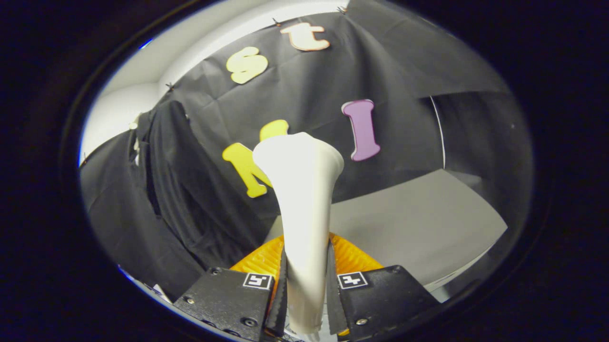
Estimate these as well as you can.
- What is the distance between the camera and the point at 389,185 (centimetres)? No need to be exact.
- approximately 70 centimetres
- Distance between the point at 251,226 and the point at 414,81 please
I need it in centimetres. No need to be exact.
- approximately 76 centimetres
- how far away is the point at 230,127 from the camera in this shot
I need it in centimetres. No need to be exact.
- approximately 65 centimetres
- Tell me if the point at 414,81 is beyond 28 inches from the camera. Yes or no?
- no
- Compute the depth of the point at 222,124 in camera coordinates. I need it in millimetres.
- approximately 651 millimetres
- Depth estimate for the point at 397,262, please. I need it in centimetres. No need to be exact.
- approximately 17 centimetres
